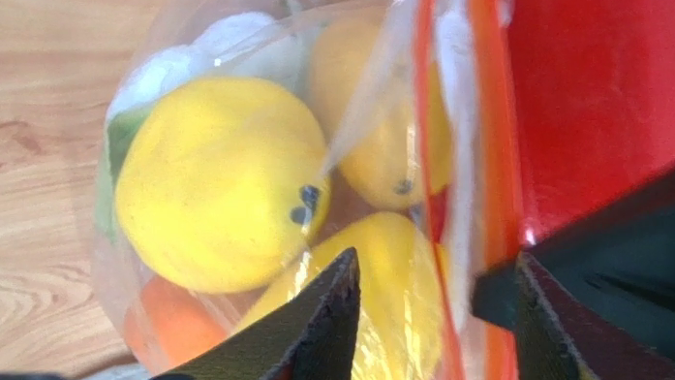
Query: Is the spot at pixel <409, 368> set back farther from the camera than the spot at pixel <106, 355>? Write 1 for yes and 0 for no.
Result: 0
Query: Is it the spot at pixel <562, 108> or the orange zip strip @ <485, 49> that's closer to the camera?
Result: The orange zip strip @ <485, 49>, I think.
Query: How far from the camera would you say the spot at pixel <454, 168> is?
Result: Estimated at 178 millimetres.
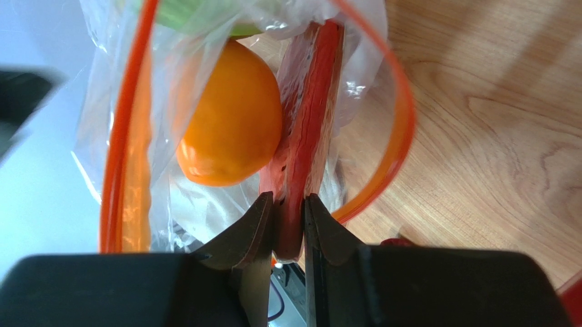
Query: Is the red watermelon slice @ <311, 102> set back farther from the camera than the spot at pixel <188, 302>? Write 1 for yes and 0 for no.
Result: 1
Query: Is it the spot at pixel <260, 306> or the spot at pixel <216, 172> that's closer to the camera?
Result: The spot at pixel <260, 306>, I think.
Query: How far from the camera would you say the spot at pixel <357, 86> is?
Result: Estimated at 191 millimetres.
